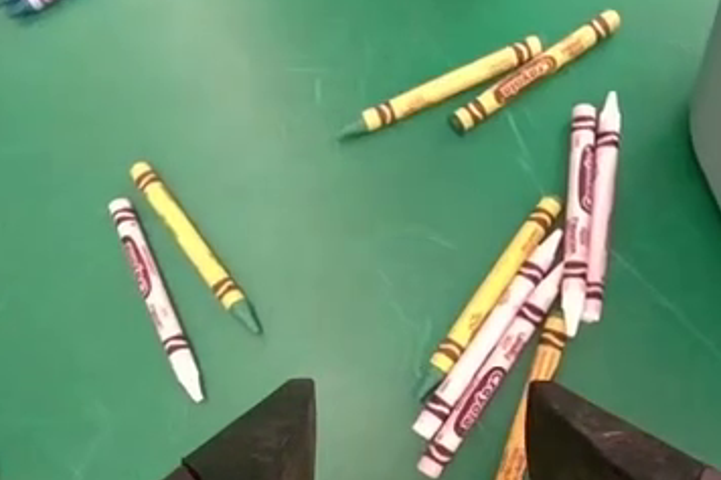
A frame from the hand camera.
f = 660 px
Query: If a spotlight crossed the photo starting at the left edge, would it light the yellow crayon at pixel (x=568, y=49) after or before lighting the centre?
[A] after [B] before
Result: A
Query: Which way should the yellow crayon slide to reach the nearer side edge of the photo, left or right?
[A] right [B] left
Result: A
